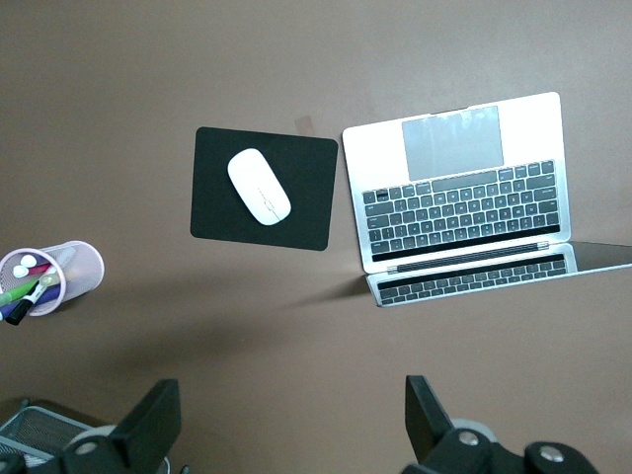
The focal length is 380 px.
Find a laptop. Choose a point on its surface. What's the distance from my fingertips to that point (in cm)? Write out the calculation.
Where the fingertips would meet: pixel (295, 385), depth ≈ 16.4 cm
Laptop: pixel (459, 193), depth ≈ 54.3 cm
Ahead = object depth - fingertip depth = 54.3 - 16.4 = 37.9 cm
Right of the fingertips ≈ 21.0 cm
Down from the fingertips ≈ -13.1 cm
Distance = √(ahead² + right² + down²) = √(37.9² + 21.0² + (-13.1)²) = 45.3 cm
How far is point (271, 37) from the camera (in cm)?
52.8
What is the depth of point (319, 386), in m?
0.594
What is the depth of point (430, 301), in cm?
57.1
